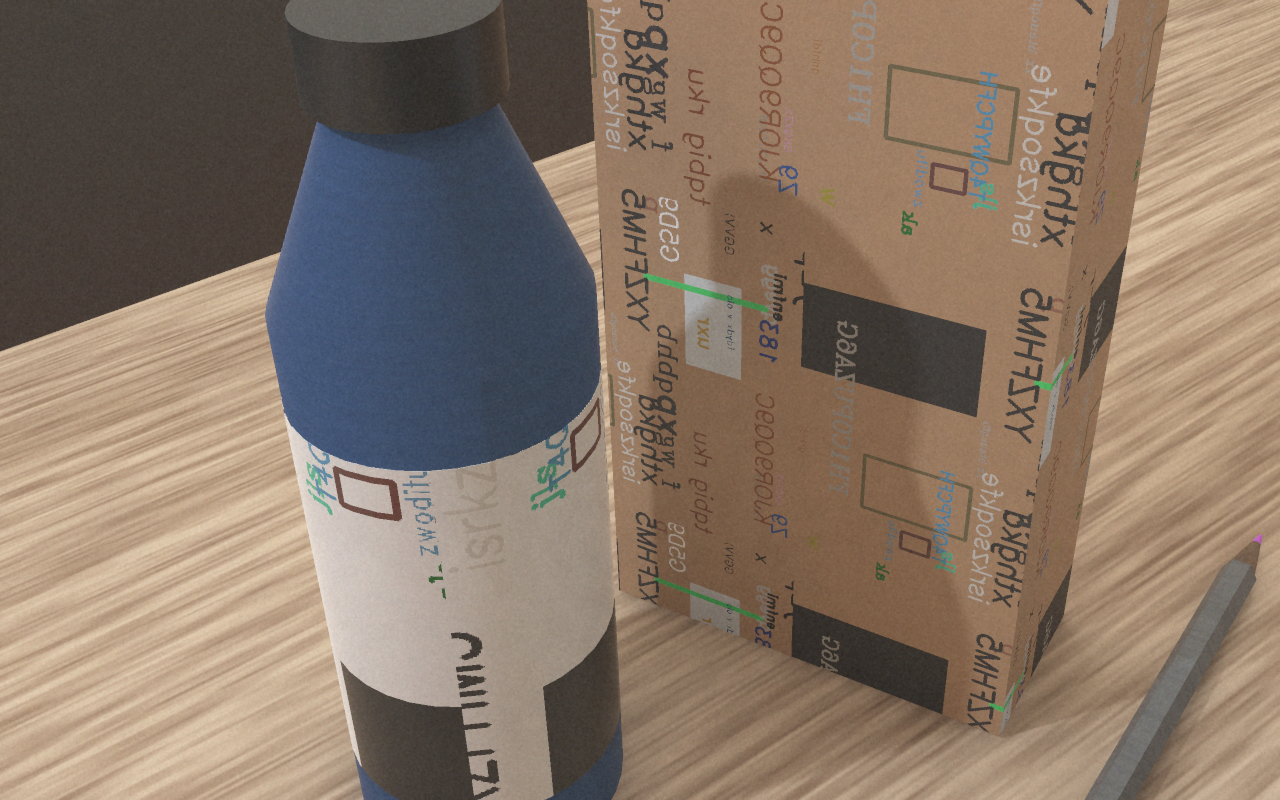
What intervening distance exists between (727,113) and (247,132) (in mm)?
348

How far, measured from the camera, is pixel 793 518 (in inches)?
11.69

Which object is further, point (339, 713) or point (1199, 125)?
point (1199, 125)

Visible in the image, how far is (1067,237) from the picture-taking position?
235mm

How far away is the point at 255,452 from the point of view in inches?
15.16

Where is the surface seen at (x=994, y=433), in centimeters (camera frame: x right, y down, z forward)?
(6.1, 0.6, 26.1)

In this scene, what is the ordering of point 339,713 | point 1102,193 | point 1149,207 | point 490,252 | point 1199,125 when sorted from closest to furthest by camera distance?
point 490,252, point 1102,193, point 339,713, point 1149,207, point 1199,125

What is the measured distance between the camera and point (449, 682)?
0.249 meters

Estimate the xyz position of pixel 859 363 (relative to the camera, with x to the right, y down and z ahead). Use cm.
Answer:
(3.9, -0.6, 26.9)

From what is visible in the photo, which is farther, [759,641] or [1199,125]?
[1199,125]

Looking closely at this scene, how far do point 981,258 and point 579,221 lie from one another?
25.0 cm

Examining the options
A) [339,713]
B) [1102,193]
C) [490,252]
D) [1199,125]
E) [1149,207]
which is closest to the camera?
[490,252]

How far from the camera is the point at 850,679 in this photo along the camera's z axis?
1.027 ft

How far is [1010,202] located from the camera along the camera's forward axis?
0.777 feet

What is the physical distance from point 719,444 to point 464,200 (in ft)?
0.331

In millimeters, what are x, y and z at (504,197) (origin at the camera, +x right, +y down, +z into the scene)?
(-19, -29, 216)

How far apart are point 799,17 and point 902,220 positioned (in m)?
0.037

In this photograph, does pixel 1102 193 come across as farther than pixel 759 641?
No

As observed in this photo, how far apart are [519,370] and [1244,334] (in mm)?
268

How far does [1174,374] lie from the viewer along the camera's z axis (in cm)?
40.0

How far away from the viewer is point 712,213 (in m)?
0.269

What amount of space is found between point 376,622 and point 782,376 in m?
0.087

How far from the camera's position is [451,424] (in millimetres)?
220
